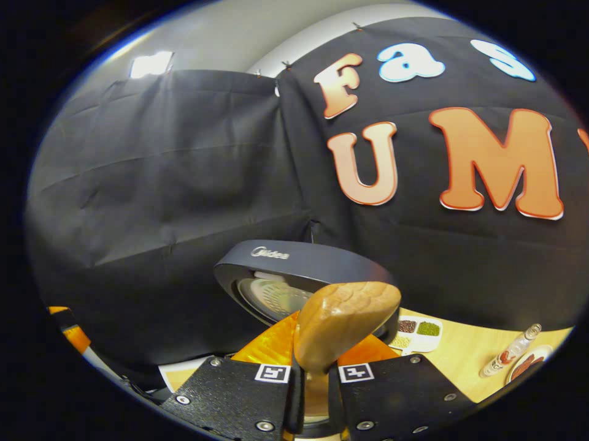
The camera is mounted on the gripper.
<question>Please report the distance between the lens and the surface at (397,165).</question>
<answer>It's roughly 50.2 centimeters from the lens.</answer>
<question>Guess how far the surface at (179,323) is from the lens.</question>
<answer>The surface at (179,323) sits about 67.1 centimeters away.</answer>
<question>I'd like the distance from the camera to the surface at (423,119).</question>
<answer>Estimated at 38.5 centimeters.</answer>
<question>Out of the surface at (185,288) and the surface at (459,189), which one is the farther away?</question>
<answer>The surface at (185,288), it's more distant.</answer>
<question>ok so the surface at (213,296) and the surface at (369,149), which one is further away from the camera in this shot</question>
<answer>The surface at (213,296) is the farther one.</answer>
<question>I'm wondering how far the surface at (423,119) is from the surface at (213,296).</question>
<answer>Around 106.8 centimeters.</answer>
